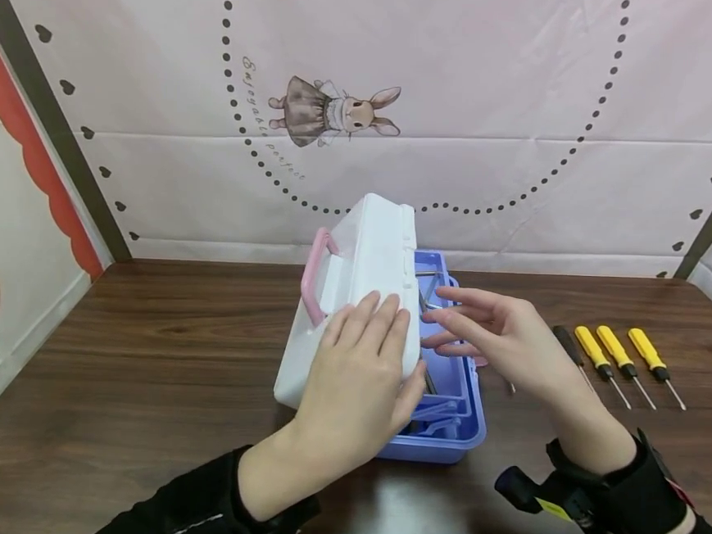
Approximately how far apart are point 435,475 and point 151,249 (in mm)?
586

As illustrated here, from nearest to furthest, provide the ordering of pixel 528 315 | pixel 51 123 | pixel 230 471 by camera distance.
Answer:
pixel 230 471 → pixel 528 315 → pixel 51 123

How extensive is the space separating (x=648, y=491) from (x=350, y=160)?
19.55 inches

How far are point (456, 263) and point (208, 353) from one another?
1.361 ft

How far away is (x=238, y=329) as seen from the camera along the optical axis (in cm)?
57.5

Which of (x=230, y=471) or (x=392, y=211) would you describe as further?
(x=392, y=211)

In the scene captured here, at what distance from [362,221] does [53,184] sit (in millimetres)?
455

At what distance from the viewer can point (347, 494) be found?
1.341 ft

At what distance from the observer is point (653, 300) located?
2.108ft

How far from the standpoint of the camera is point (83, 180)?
59.1 centimetres

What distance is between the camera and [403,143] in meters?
0.559

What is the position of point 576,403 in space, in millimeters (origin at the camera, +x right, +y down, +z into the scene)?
(147, 101, 269)

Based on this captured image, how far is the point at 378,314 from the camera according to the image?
0.298 meters

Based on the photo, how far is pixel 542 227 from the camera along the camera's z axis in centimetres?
64.0

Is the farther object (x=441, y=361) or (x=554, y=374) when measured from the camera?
(x=441, y=361)

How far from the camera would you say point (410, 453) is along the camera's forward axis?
39.7cm

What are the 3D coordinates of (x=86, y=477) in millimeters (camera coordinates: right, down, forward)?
(-279, 242, 412)

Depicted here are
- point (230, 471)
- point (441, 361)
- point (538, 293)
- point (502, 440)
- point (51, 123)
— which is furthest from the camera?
point (538, 293)

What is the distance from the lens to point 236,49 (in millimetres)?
469

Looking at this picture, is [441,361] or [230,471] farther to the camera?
[441,361]

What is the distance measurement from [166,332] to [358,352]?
40.8 centimetres

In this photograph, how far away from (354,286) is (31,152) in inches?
19.23

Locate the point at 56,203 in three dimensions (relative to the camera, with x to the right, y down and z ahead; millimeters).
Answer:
(-428, -101, 564)
